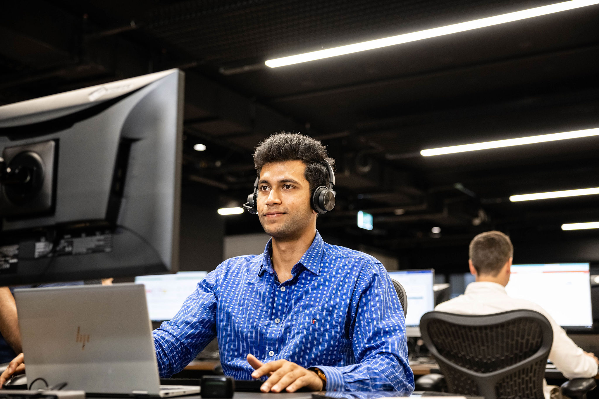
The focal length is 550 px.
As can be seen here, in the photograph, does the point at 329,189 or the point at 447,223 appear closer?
the point at 329,189

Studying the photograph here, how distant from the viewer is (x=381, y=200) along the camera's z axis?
9055 millimetres

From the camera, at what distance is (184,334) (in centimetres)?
143

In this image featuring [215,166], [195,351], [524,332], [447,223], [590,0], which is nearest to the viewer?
[195,351]

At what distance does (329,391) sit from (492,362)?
133 centimetres

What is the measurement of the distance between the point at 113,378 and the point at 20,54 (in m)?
3.40

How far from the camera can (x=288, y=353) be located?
1.39m

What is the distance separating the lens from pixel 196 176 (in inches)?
280

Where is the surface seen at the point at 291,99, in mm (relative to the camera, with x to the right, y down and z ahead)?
(-83, -1000, 5492)

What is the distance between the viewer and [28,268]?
3.15ft

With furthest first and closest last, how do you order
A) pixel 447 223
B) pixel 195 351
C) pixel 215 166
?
pixel 447 223 → pixel 215 166 → pixel 195 351

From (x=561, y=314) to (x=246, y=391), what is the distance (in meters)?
2.66

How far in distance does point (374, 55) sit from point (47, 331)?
3919 mm

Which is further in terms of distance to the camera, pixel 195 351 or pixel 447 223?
pixel 447 223

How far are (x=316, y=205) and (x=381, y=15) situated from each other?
204cm

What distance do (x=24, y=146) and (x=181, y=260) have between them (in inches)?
252

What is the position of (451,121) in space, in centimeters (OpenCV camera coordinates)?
(143, -74, 521)

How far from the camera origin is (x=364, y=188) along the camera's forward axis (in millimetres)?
7777

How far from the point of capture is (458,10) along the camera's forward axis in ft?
10.2

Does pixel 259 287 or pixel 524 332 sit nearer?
pixel 259 287

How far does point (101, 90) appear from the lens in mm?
972

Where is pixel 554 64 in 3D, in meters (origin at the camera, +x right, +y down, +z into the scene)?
(2.22, -1.18, 4.79)

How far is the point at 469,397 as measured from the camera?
1.00 m
